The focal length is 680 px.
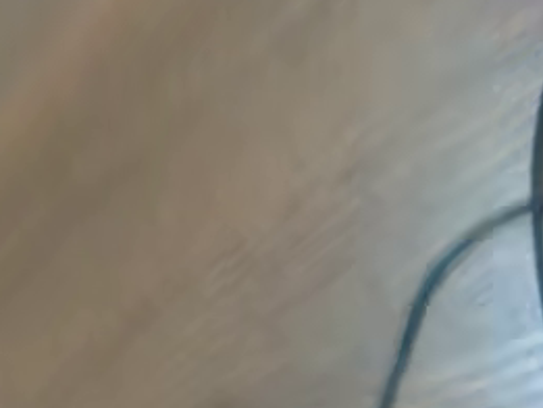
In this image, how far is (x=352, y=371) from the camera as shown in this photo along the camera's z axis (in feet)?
1.154

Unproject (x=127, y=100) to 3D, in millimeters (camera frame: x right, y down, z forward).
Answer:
(-100, -71, 463)

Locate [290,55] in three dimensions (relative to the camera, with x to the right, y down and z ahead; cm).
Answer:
(1.0, -8.5, 38.8)

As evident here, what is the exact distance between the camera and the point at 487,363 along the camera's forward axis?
31.4 centimetres

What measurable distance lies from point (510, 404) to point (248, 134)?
7.89 inches

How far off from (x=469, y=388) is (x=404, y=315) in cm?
4.4

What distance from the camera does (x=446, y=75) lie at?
1.097 feet

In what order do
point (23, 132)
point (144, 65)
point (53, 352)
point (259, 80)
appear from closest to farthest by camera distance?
point (259, 80) → point (144, 65) → point (53, 352) → point (23, 132)

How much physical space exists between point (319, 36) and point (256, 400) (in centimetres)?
20.8

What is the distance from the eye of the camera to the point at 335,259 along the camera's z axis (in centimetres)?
36.2

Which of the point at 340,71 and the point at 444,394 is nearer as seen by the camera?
the point at 444,394

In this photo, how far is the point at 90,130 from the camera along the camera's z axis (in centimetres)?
48.2

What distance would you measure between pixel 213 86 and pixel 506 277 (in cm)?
20.7

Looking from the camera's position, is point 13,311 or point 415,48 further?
point 13,311

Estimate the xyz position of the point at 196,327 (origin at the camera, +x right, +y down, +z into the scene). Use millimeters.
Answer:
(-47, 76, 414)

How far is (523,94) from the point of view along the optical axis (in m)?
0.314

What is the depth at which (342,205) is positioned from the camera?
362 mm

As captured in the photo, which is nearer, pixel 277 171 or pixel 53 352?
pixel 277 171

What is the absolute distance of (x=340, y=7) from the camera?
1.217 feet

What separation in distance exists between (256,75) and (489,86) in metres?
0.137

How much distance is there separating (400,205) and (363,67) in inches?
3.00

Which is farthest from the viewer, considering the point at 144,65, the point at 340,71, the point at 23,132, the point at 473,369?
the point at 23,132

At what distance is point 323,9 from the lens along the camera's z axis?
1.237 ft
